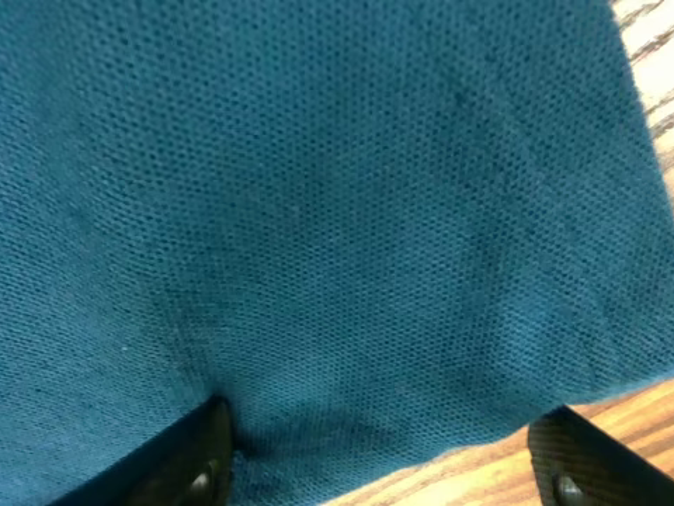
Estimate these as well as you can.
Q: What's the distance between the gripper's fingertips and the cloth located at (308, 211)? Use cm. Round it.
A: 5
